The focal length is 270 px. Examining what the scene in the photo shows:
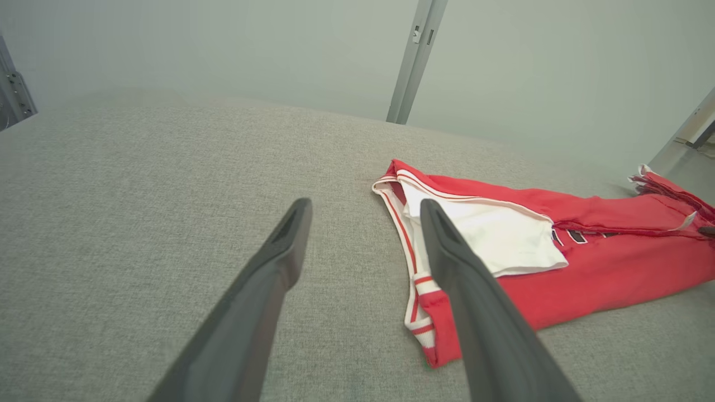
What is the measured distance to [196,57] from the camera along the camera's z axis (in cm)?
66.9

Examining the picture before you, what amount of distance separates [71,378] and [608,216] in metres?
0.50

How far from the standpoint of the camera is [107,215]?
0.678 ft

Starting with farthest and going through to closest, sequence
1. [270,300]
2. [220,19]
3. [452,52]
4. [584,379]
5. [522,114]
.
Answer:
[522,114] > [452,52] > [220,19] > [584,379] > [270,300]

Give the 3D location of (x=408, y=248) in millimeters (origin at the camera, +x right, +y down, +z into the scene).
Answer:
(45, 49, 239)

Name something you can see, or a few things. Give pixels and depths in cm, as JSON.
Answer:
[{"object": "garment", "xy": [586, 268], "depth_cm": 25.5}]

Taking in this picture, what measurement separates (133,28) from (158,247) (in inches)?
28.00

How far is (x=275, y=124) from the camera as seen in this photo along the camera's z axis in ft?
1.22

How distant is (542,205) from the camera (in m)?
0.30

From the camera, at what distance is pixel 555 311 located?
21.6cm

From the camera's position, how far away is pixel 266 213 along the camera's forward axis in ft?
0.79

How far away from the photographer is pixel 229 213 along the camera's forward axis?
0.759 feet

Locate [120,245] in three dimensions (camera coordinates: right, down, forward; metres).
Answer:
(-0.170, 0.039, 0.190)

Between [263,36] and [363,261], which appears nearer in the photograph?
[363,261]

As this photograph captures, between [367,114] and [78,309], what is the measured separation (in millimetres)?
729

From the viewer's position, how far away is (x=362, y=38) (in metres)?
0.67

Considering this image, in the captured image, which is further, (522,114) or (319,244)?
(522,114)

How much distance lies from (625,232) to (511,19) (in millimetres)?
614
